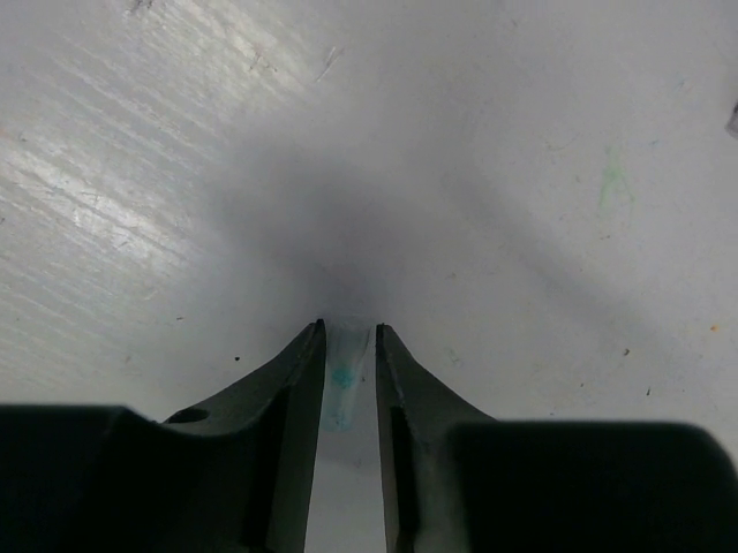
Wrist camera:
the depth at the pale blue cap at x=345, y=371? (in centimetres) around 15.8 centimetres
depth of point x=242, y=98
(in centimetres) around 12.6 centimetres
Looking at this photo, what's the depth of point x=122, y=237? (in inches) around 5.1 inches
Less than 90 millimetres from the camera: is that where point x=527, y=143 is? nope
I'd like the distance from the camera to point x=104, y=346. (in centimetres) around 13.8 centimetres
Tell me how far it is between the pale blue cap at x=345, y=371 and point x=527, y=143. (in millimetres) around 99 millimetres
